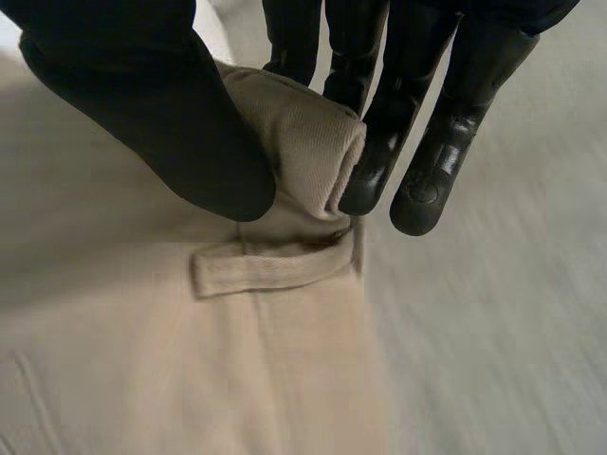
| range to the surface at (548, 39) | 57 centimetres |
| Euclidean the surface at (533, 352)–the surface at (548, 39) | 48 centimetres |
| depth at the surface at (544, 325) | 55 centimetres |
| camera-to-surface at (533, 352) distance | 55 centimetres |
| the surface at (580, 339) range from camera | 53 centimetres |
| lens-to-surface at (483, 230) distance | 59 centimetres |
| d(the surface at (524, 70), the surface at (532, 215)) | 23 centimetres |
